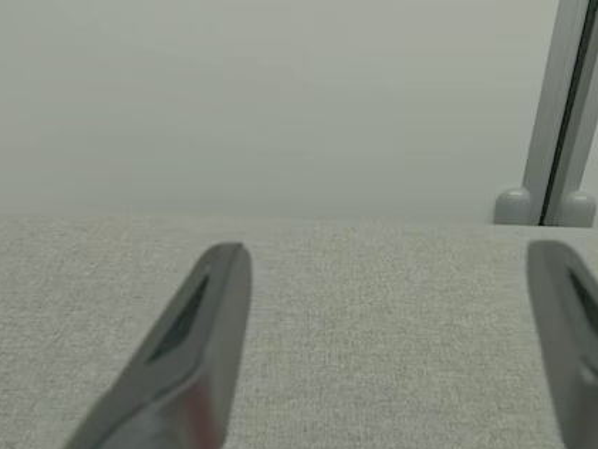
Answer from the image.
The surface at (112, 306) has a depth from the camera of 34 cm.
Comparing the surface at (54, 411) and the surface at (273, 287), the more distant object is the surface at (273, 287).
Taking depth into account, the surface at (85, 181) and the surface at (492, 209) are 43 cm apart.
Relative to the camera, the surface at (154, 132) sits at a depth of 74 cm.
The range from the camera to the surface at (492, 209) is 75 cm.
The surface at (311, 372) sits 29 cm from the camera.
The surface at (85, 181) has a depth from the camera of 77 cm.
